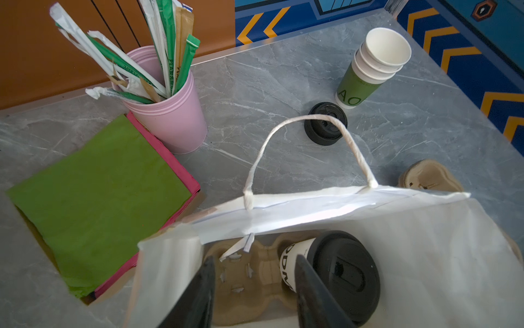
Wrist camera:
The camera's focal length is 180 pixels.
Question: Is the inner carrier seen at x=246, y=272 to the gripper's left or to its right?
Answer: left

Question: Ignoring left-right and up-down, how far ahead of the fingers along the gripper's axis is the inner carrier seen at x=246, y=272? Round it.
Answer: 15 centimeters

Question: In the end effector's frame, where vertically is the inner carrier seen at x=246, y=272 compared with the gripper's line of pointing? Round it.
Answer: down: 23 centimeters

